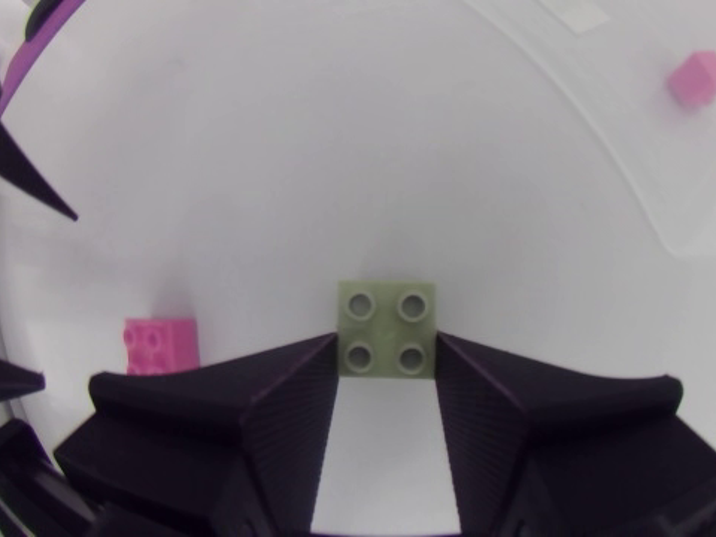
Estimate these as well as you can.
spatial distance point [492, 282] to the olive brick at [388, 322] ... 49 mm.
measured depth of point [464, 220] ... 124 mm.
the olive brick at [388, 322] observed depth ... 97 mm.
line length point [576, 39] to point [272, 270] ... 192 mm.
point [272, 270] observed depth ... 136 mm.
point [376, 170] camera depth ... 132 mm.
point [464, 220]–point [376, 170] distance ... 40 mm.
